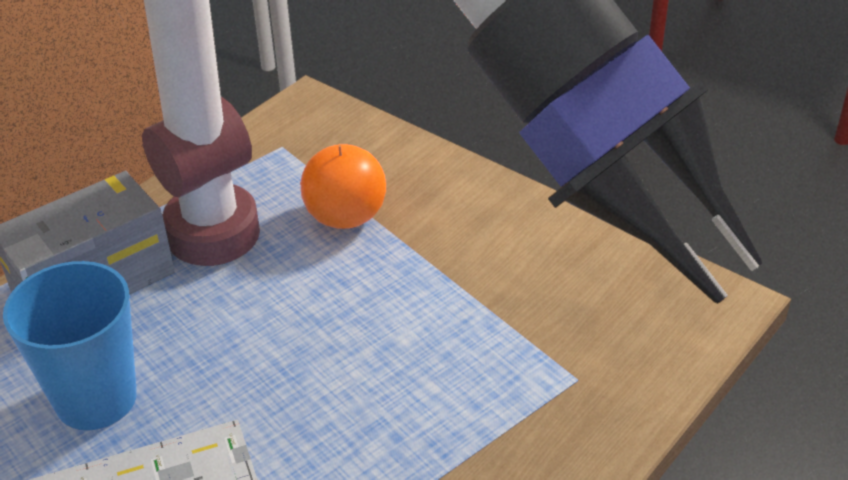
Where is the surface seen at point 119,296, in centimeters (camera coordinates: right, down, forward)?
(-22.8, 4.2, 89.2)

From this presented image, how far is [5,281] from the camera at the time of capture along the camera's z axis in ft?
3.402

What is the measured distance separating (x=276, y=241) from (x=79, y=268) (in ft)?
0.703

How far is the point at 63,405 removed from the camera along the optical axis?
88.6cm

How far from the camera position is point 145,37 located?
4.611 ft

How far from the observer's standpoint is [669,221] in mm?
2041

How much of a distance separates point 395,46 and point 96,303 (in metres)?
1.634

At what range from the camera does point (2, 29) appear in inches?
48.87

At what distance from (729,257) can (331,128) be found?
99.0 centimetres

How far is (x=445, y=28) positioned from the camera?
8.267 feet

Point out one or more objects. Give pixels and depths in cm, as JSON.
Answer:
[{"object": "box", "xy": [91, 234], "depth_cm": 96.4}]

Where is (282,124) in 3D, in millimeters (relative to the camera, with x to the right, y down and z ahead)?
(-143, -117, 1201)

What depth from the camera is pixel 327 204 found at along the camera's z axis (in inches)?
40.73

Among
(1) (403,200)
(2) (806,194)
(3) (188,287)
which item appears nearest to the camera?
(3) (188,287)

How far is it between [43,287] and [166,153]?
0.496ft

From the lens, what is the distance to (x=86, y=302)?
0.913m

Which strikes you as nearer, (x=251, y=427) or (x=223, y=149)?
(x=251, y=427)

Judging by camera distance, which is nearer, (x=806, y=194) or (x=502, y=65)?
(x=502, y=65)
